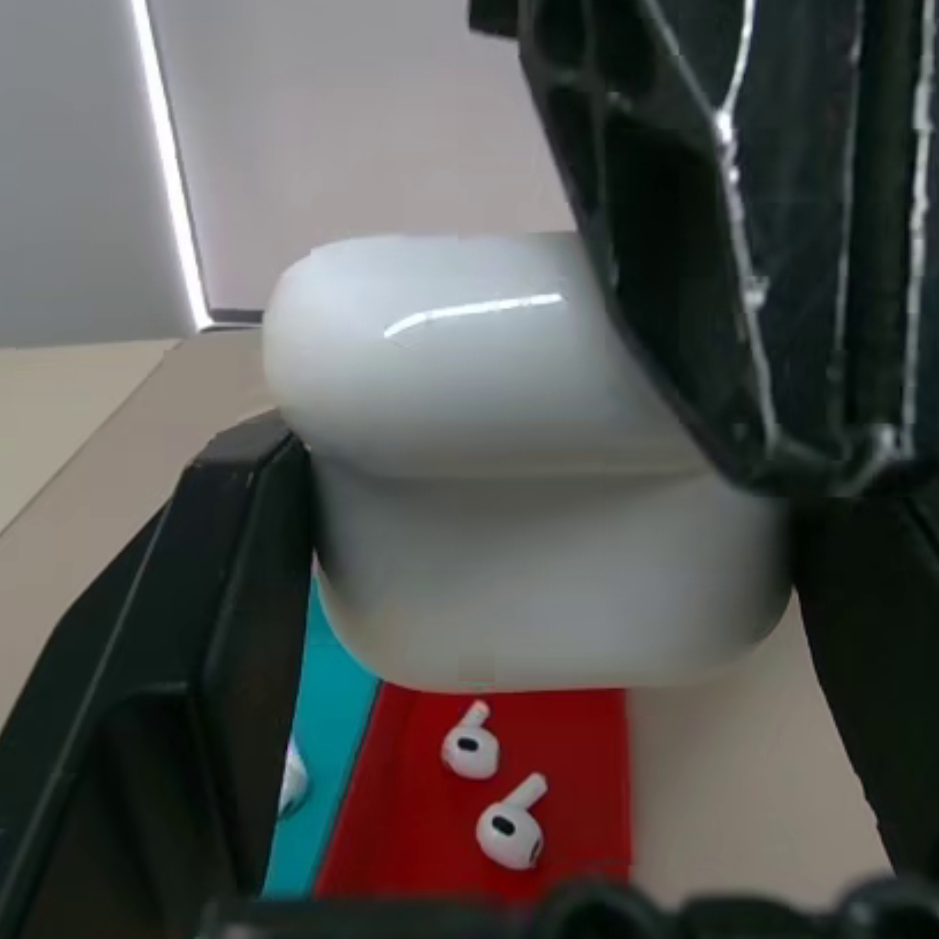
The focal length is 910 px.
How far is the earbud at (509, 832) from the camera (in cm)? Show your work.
Physical size ≈ 2.1 cm
Endpoints: (507, 866), (513, 790)
Size in pixels = √((513 - 507)² + (866 - 790)²) = 76 px
Depth = focal length × physical size / size in pixels = 910 × 2.1 / 76 = 25.1 cm
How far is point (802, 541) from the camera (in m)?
0.090
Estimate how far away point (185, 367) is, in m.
0.665
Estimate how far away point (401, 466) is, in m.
0.078
